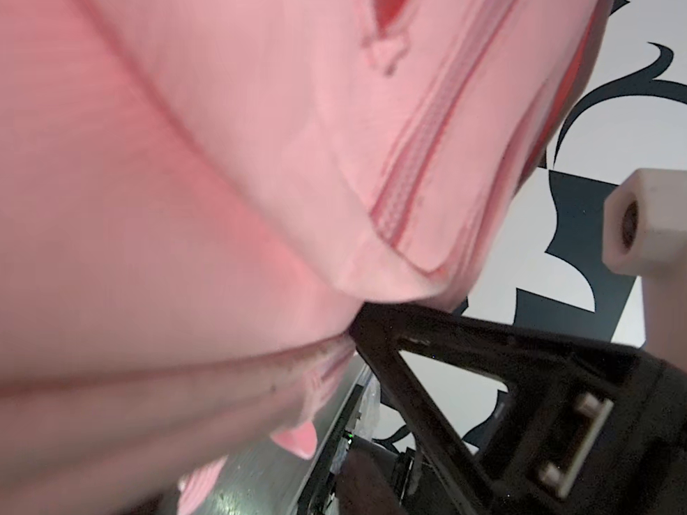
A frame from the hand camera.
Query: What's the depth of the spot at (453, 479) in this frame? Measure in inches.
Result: Approximately 5.4 inches.
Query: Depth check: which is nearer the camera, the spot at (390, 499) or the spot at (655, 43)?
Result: The spot at (390, 499).
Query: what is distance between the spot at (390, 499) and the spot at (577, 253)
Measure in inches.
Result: Approximately 27.2 inches.
